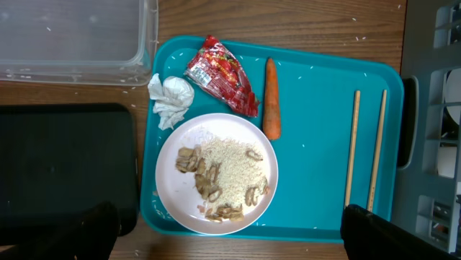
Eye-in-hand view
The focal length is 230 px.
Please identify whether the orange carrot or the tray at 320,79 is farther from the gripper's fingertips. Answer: the tray
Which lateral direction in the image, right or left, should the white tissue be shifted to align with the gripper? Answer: right
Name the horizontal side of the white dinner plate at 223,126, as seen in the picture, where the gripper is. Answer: right
